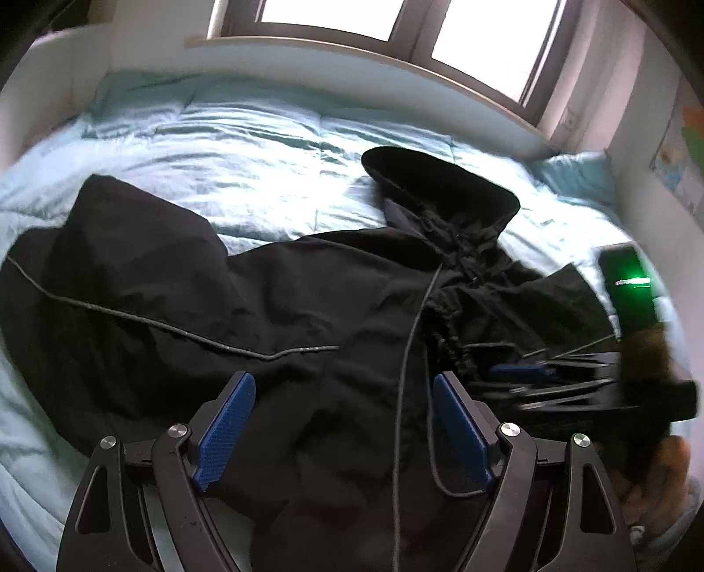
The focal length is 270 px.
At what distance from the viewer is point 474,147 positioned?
703mm

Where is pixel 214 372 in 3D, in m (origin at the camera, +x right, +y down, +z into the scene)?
(-0.075, 0.041, 0.135)

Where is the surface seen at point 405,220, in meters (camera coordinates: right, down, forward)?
(0.069, -0.094, 0.309)

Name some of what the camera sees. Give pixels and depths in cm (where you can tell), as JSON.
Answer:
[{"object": "wall poster", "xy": [678, 149]}, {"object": "window", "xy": [396, 26]}, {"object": "light blue duvet", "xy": [247, 149], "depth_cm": 37.4}, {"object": "pillow", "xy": [577, 175]}, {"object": "large black hooded jacket", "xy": [281, 299]}]

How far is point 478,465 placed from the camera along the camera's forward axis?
0.218 ft

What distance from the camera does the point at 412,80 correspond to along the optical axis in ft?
1.99

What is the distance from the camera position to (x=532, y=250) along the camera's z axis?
44.9cm

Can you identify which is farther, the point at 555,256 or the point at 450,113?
the point at 450,113

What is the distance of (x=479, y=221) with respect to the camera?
14.38 inches

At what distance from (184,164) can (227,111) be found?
284 mm

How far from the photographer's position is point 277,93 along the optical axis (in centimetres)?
56.9

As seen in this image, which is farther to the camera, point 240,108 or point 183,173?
point 240,108

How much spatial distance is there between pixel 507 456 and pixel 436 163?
395 mm

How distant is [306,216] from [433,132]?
1.945 ft

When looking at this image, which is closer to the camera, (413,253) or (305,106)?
(413,253)

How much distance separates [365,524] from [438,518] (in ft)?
0.15

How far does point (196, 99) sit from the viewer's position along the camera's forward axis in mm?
497
